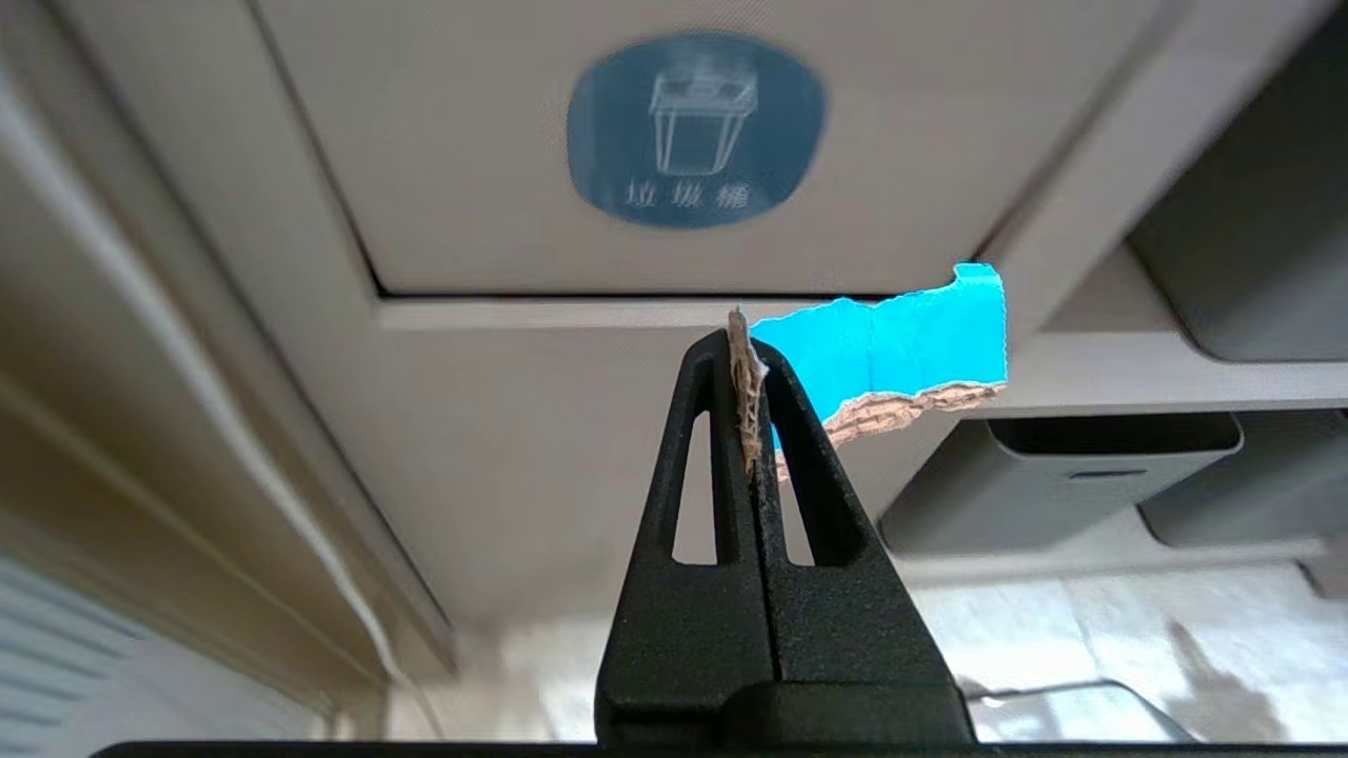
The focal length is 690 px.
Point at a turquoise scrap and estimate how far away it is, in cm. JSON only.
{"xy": [919, 340], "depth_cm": 13.9}
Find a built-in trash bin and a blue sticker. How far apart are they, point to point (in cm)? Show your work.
Built-in trash bin: at (1023, 477), depth ≈ 60.7 cm
Blue sticker: at (695, 119), depth ≈ 25.0 cm
Offset in the image plane ≈ 35.3 cm
Depth offset = 60.7 − 25.0 = 35.7 cm
Distance = √(offset in the image plane² + depth offset²) = √(35.3² + 35.7²) = 50.2 cm
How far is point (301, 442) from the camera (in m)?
0.366
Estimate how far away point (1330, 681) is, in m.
0.835
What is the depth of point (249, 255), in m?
0.277
